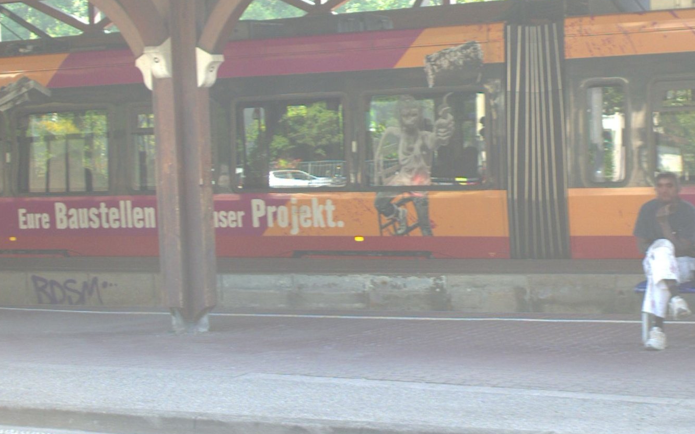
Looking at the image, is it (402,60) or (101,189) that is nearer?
(402,60)

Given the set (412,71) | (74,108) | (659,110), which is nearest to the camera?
(659,110)

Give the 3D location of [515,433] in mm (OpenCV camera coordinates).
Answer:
(880, 1128, 9398)

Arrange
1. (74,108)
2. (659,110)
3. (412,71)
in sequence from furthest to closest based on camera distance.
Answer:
1. (74,108)
2. (412,71)
3. (659,110)

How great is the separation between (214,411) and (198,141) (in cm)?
489

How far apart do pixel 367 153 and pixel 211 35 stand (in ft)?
27.2

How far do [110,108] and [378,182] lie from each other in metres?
4.59

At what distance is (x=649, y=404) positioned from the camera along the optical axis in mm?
10362

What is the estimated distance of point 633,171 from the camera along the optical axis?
23.6 meters

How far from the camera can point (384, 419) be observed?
9917 millimetres

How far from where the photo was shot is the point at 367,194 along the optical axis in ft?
75.8

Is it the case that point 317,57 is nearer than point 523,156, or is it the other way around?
point 523,156

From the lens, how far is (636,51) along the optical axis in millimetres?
21096

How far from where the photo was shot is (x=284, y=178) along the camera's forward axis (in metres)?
26.4

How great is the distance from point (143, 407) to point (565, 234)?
11.9 meters

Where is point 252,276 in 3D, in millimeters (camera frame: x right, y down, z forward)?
(-1145, 701, 21473)

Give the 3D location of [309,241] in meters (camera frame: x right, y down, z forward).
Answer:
(-0.51, 0.33, 23.69)

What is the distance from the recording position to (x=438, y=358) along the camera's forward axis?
12851 millimetres

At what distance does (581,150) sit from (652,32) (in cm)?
170

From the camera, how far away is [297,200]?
78.0 feet

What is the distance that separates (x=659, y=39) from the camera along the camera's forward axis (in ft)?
68.7

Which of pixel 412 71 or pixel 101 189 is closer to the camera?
pixel 412 71

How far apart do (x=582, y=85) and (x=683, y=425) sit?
12.3m
